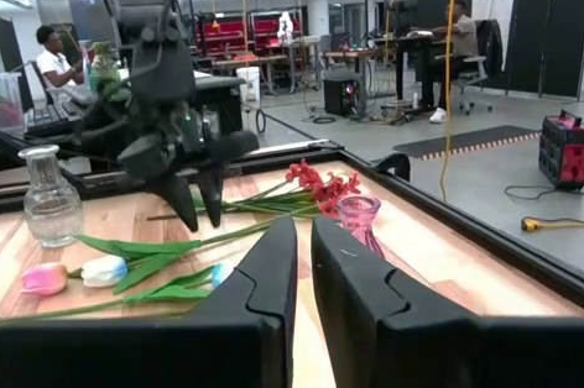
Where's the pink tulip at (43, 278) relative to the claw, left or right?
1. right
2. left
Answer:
2
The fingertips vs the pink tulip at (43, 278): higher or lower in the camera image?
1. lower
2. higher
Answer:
2
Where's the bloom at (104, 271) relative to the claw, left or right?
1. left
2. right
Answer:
1
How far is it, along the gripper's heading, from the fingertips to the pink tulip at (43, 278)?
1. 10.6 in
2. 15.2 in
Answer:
1
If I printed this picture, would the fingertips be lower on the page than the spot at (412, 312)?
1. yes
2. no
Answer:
2
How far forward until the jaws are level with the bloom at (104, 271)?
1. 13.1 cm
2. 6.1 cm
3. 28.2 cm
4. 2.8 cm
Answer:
3
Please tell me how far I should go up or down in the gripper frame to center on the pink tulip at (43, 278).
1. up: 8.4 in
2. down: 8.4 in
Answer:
2
